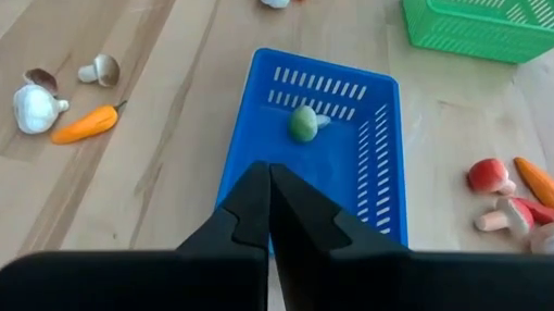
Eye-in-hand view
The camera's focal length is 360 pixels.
Q1. To shift the view from the mushroom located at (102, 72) toward the orange carrot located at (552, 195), should the camera pan right or left?
A1. Right.

Q2. If the camera turned toward the orange carrot and badly overshot, from which edge of the view would the orange carrot leave, left or right?
A2. Left.

Q3. Measuring the mushroom's sideways offset from the gripper along the camera's left-to-right axis, is it positive or negative?
A3. Negative.

